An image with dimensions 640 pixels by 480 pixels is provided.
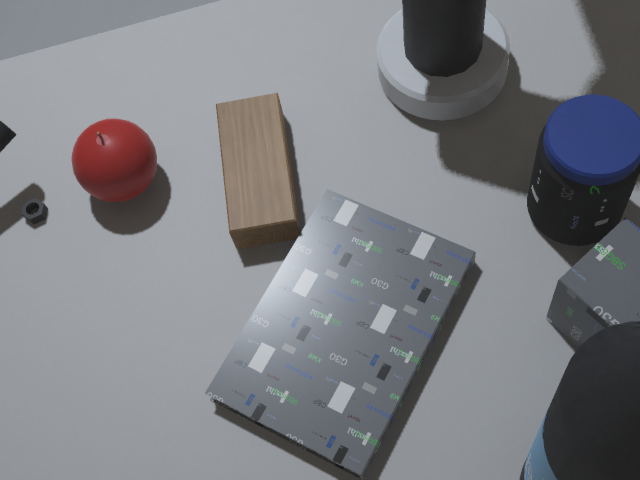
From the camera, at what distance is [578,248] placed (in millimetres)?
734

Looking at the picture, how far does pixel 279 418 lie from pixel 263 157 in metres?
0.23

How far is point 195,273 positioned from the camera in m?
0.76

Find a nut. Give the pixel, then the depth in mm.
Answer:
(30, 207), 805 mm

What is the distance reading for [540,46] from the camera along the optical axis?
82.7cm

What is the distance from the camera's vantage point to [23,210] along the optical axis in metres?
0.80

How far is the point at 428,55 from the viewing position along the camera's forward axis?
0.76 metres

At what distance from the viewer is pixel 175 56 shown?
87.0cm

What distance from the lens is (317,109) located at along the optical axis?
2.702 ft

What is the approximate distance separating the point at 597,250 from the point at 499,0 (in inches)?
12.52

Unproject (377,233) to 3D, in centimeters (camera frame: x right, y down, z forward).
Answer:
(4.8, -0.5, 73.9)

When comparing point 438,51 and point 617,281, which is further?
point 438,51

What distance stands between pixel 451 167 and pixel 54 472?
1.363 feet

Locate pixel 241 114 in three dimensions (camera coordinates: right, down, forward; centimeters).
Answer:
(-7.0, -11.1, 78.8)

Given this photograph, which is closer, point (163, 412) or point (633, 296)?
point (633, 296)

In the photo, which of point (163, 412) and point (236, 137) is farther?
point (236, 137)

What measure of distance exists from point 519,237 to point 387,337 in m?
0.15

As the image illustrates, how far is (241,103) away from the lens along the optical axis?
793mm

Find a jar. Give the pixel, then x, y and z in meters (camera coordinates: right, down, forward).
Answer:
(584, 169), at (0.190, -0.051, 0.638)
